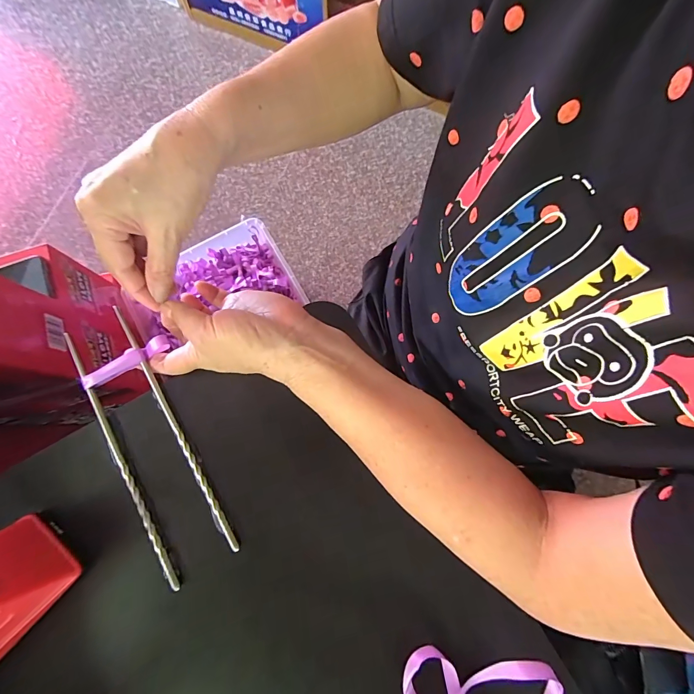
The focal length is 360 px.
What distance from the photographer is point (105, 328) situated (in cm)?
56.0

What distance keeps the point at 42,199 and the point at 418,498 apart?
5.292 feet

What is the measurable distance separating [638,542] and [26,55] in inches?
87.90

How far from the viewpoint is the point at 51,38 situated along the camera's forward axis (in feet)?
4.631

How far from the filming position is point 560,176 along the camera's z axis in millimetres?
186

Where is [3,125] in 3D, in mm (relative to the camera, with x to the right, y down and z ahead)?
(-1253, -807, 1300)

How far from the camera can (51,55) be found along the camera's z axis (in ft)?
4.572

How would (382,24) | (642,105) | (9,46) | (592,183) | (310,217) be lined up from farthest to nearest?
(9,46) → (310,217) → (382,24) → (592,183) → (642,105)

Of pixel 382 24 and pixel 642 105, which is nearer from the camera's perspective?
pixel 642 105

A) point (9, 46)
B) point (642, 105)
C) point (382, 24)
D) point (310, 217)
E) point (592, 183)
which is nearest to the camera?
point (642, 105)

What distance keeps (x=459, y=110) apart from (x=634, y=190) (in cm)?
12.7

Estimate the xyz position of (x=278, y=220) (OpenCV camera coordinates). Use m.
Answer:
(-0.226, -0.417, 1.180)

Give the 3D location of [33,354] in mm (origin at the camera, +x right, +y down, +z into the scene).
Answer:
(-352, 8, 400)

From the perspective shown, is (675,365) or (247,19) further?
(247,19)

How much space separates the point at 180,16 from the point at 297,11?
590 millimetres

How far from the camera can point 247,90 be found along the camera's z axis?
0.241 metres

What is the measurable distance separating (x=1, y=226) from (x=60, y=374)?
4.070ft

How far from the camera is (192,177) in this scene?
0.749 feet

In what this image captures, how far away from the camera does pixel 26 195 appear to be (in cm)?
125.4

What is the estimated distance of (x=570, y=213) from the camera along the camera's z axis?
19.0 cm

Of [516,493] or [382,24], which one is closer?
[516,493]

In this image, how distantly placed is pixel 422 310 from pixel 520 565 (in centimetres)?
20.8

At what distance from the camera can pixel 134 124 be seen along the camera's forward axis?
4.145ft
